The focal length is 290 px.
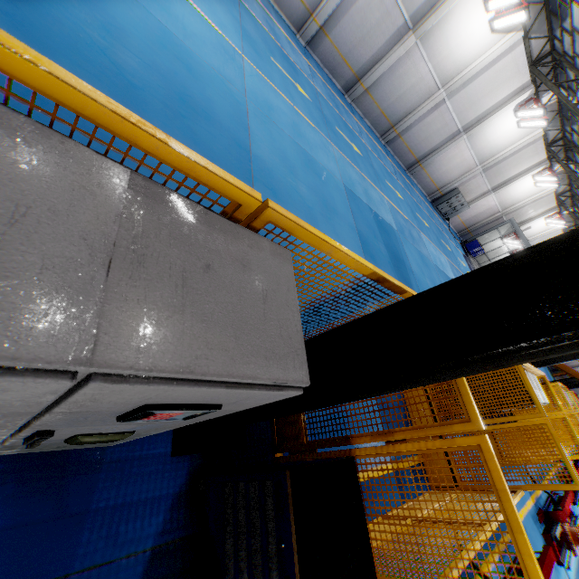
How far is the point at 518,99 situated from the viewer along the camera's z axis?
1770cm

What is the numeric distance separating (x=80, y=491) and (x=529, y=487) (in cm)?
619

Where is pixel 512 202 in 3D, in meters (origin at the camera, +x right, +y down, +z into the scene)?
(20.34, -7.96, 26.41)

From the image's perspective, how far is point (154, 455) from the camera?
253cm

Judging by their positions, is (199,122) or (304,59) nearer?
(199,122)

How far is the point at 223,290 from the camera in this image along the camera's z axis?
3.04ft

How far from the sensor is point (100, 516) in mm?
2127

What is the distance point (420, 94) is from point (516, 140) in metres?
9.22

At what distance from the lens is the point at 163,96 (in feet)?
15.4

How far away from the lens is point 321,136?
10.1m

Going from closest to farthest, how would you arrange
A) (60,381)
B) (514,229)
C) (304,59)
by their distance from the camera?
(60,381) < (304,59) < (514,229)

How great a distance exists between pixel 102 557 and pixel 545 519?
14.5 metres

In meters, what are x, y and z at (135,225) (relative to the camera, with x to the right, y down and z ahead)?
(-0.42, -0.18, 0.80)

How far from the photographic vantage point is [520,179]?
2367cm

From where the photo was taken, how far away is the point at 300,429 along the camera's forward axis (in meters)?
3.20

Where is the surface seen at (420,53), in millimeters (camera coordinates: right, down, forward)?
(6833, -12319, 15133)

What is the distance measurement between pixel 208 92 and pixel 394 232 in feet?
28.3

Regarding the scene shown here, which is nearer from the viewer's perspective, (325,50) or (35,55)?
(35,55)

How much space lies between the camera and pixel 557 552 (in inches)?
359

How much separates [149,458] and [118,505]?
355mm

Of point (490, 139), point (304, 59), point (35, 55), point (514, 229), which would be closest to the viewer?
point (35, 55)

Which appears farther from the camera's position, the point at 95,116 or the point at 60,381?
the point at 95,116

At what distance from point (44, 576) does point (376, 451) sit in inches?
96.8
